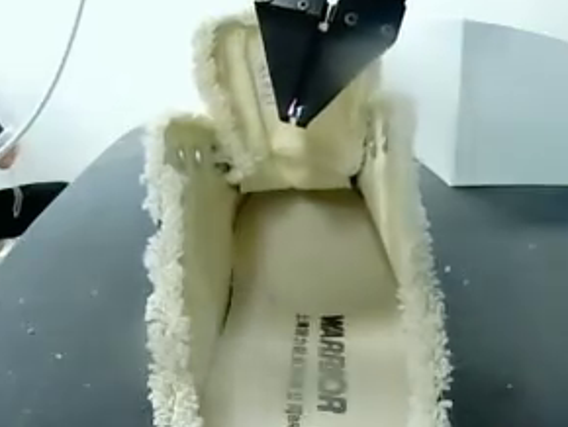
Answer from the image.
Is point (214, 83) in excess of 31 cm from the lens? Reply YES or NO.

NO

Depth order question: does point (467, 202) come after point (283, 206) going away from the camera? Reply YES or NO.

YES

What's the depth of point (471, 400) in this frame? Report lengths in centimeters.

13.5

